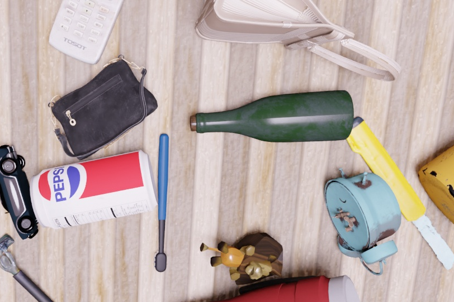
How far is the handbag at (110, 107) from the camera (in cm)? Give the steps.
Edge pixels: (55, 132), (146, 72)
True size parallel to the image plane ≈ 12.2 cm
Size in the image = √((146 − 55)² + (132 − 72)²) = 109 px
Focal length ≈ 510 px
Depth = focal length × true size ÷ size in the image = 510 × 12.2 ÷ 109 = 57.1 cm
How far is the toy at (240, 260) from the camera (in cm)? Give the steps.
Edge pixels: (210, 265), (282, 250)
True size parallel to the image plane ≈ 8.6 cm
Size in the image = √((282 − 210)² + (265 − 250)²) = 74 px
Depth = focal length × true size ÷ size in the image = 510 × 8.6 ÷ 74 = 59.3 cm
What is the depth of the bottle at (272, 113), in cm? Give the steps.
Edge pixels: (191, 123), (353, 115)
True size parallel to the image plane ≈ 18.1 cm
Size in the image = √((353 − 191)² + (123 − 115)²) = 162 px
Depth = focal length × true size ÷ size in the image = 510 × 18.1 ÷ 162 = 57.0 cm
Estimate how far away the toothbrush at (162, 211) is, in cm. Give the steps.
Edge pixels: (163, 133), (160, 272)
True size parallel to the image plane ≈ 16.7 cm
Size in the image = √((163 − 160)² + (272 − 133)²) = 139 px
Depth = focal length × true size ÷ size in the image = 510 × 16.7 ÷ 139 = 61.3 cm
